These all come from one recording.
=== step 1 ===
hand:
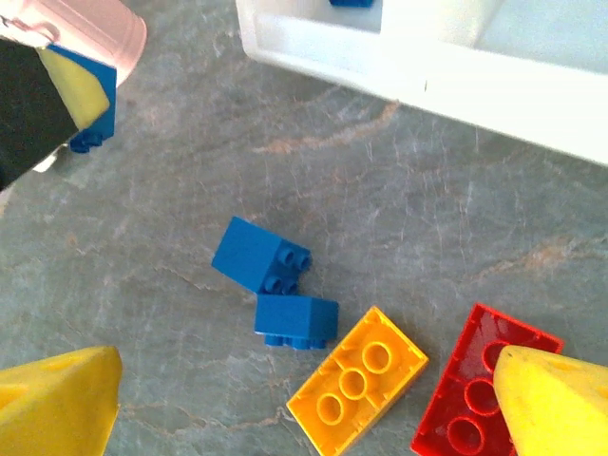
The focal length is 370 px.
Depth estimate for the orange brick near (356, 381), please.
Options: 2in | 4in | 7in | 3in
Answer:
7in
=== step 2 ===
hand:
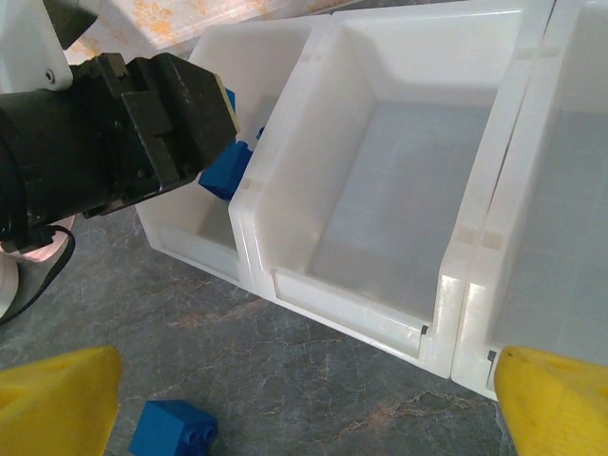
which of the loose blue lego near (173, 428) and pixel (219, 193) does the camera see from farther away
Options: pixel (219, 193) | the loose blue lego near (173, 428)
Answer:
pixel (219, 193)
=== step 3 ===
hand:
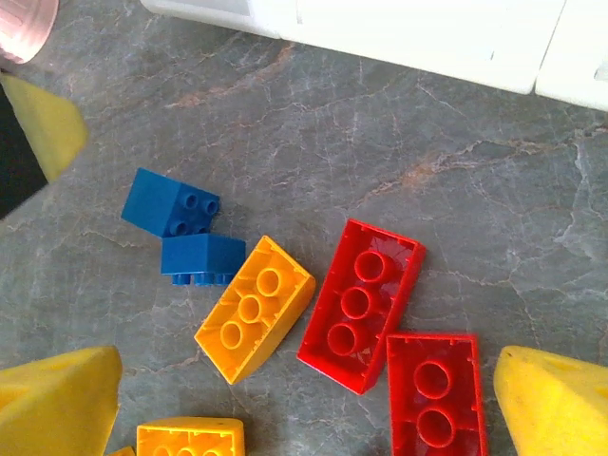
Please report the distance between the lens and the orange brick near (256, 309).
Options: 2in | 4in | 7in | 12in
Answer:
7in
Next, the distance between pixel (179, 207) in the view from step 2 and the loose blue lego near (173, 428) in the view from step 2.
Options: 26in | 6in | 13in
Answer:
6in
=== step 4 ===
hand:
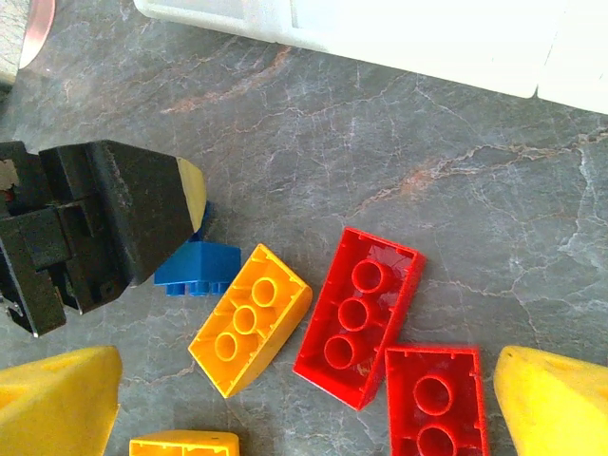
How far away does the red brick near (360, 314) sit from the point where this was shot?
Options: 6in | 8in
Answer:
6in
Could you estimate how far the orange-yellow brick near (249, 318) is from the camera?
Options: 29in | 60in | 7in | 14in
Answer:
7in
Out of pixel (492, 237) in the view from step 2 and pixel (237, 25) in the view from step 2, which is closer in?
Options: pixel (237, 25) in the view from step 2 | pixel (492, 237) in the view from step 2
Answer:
pixel (492, 237) in the view from step 2
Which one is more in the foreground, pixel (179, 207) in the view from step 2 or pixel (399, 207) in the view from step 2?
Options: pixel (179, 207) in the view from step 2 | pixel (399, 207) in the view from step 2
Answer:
pixel (399, 207) in the view from step 2
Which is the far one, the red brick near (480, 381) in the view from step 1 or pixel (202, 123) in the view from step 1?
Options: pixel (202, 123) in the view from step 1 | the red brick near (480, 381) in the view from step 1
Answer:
pixel (202, 123) in the view from step 1
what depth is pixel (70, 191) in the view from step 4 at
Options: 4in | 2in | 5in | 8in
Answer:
5in
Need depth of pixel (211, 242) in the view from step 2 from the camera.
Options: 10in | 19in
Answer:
10in
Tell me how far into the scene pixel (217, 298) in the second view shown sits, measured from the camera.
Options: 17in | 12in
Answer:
12in
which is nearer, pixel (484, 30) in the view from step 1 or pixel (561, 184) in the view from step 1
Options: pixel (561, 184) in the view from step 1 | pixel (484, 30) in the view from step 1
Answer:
pixel (561, 184) in the view from step 1
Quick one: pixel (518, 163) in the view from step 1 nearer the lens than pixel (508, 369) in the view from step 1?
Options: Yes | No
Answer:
No
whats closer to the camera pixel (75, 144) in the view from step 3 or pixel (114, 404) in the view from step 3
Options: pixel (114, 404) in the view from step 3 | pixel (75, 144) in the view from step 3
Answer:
pixel (114, 404) in the view from step 3
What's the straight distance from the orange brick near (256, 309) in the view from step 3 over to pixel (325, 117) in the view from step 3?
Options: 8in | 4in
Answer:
4in
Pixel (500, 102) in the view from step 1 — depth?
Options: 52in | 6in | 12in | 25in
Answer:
6in
